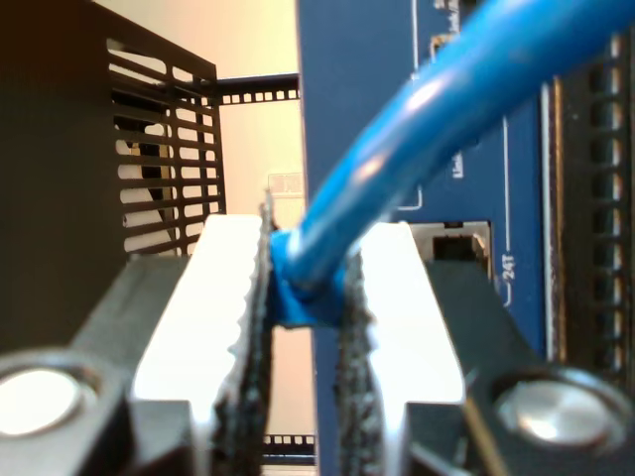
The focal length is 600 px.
If you measured straight from the spot at pixel x=524, y=109 to the spot at pixel x=173, y=123 with a ruler, what would you get (centimetres)?
=> 34.5 centimeters
Is the spot at pixel x=571, y=186 less than 4.9 centimeters out from the lens? Answer yes or no.
=> No
farther from camera: the spot at pixel x=60, y=41 or the spot at pixel x=524, y=109?
=> The spot at pixel x=60, y=41
